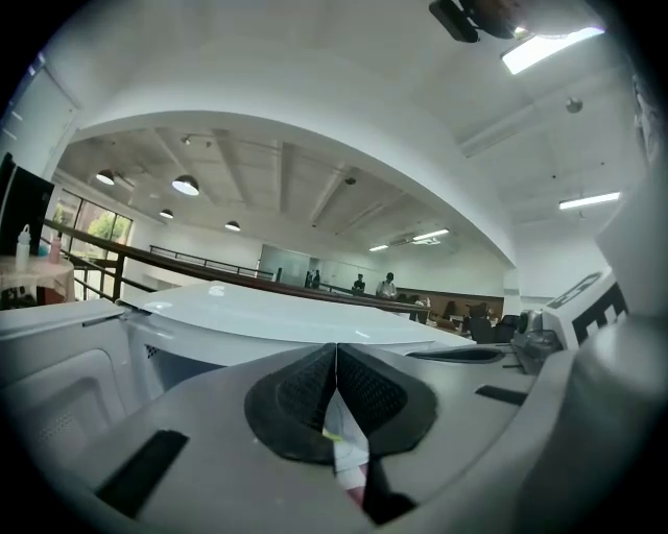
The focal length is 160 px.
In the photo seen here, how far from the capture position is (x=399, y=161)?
1267mm

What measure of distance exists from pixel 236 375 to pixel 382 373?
0.07m

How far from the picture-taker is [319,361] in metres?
0.08

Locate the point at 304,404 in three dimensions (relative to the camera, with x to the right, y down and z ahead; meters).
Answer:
(-0.016, 0.073, 0.066)

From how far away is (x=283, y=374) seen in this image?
0.205 feet

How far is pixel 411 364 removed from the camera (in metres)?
0.07

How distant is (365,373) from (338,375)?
3.4 centimetres

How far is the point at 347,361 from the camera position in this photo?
89 millimetres

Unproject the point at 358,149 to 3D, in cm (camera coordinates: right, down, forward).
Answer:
(19.5, -96.1, 111.3)

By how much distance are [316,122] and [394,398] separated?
5.147 ft

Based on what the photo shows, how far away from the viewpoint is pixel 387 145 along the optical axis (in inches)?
49.00

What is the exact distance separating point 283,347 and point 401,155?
70.21 inches

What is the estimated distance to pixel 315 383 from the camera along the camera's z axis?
0.254ft

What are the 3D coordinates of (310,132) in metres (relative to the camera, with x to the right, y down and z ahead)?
(-0.188, -1.037, 0.998)

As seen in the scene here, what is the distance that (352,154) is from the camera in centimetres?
117.0

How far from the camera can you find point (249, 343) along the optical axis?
12.4 centimetres
